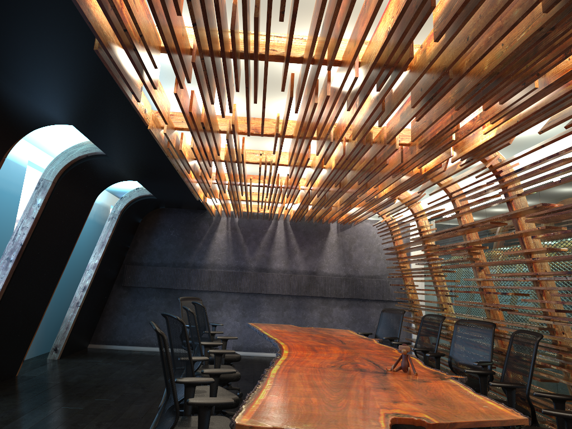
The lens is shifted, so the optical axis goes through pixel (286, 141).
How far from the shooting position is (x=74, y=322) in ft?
29.8

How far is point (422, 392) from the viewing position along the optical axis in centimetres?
360

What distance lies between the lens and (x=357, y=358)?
203 inches

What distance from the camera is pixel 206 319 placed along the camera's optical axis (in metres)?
6.52

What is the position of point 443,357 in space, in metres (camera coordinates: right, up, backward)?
(3.13, -4.31, -9.73)

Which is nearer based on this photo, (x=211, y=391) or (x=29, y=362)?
(x=211, y=391)

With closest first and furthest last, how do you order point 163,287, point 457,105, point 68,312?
point 457,105
point 68,312
point 163,287

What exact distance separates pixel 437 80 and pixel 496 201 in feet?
8.34

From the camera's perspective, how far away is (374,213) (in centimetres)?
940

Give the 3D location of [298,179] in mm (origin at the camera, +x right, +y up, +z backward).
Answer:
(174, -533, -6766)

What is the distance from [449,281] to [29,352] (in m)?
7.34

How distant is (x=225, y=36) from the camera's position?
307cm

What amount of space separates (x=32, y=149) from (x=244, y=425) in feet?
23.6

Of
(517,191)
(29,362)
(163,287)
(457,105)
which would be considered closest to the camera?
(457,105)

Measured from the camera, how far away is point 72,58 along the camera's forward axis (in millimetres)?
3622

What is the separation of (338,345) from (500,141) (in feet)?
10.9

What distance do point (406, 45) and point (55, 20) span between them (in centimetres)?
218

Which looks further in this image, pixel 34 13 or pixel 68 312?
pixel 68 312

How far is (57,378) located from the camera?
23.8 ft

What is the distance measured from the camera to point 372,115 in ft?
13.5

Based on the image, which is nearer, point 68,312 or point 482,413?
point 482,413

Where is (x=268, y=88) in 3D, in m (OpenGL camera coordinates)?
(-0.19, 0.57, -5.34)

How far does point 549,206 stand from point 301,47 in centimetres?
285
